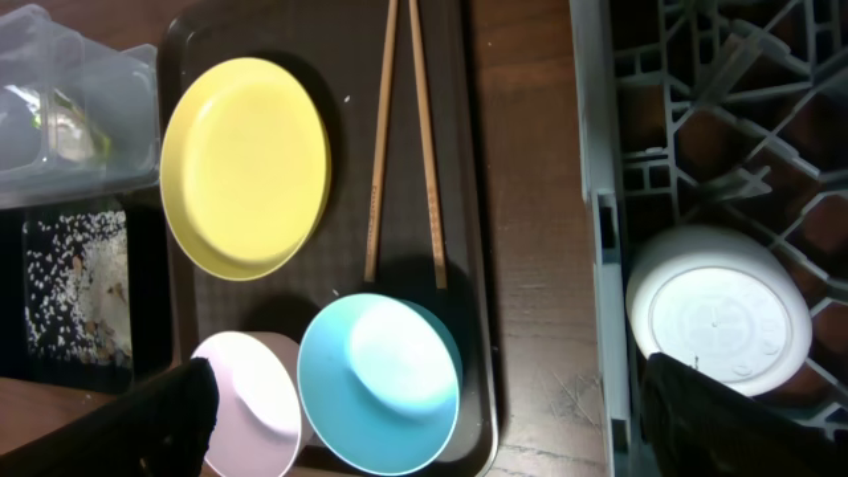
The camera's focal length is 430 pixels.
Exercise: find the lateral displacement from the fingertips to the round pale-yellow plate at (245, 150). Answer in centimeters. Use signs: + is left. 15.4
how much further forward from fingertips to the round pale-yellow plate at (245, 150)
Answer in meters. 0.300
